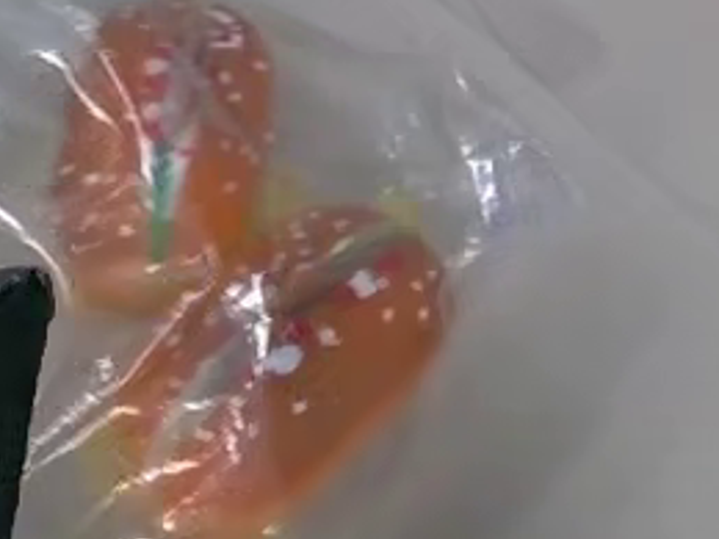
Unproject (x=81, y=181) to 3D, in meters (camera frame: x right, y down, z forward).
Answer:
(-0.060, -0.019, 0.232)

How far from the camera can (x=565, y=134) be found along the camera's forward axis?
1.017 ft

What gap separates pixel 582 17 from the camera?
352 millimetres

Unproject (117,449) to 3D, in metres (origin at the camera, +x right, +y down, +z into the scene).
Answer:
(-0.046, 0.034, 0.206)

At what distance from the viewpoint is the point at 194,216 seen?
0.23 metres

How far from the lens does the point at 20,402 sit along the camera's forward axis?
9.4cm

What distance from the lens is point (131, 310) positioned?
0.731ft

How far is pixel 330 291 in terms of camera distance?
22.3cm

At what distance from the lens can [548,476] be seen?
0.743 feet

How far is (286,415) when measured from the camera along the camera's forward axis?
0.697 ft

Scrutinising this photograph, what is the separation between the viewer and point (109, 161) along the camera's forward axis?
0.759ft

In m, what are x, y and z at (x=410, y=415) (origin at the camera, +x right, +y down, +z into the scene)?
(0.011, 0.030, 0.229)
